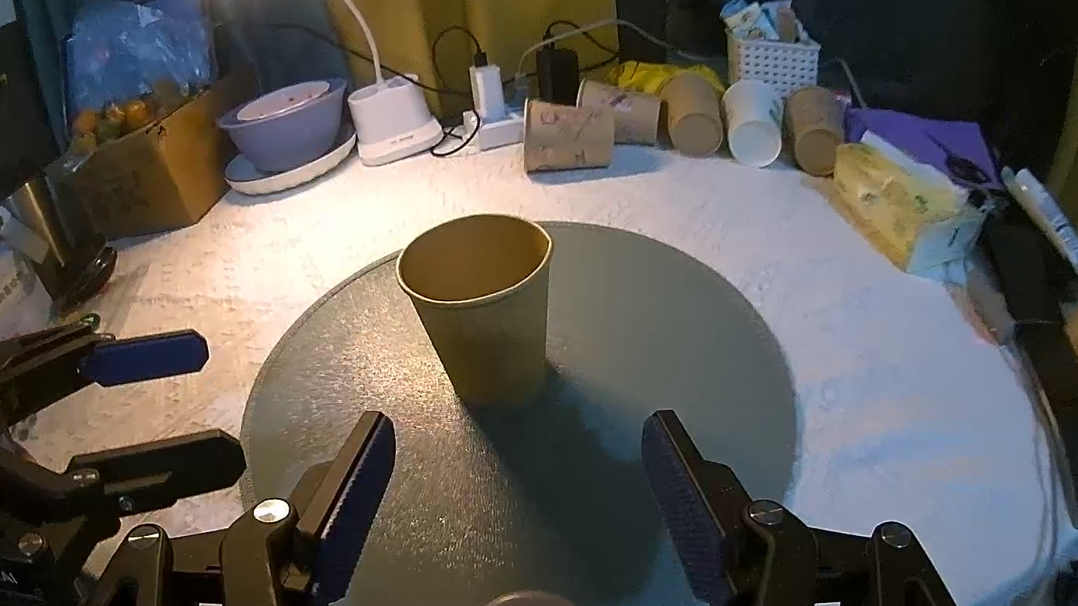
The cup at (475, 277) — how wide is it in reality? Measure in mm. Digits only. 58
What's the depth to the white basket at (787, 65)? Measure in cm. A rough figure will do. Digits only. 41
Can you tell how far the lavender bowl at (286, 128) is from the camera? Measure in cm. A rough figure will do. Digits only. 46
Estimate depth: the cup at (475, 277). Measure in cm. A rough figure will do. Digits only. 24
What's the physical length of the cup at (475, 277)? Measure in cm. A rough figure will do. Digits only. 10
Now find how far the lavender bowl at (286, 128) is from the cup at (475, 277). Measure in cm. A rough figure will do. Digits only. 36
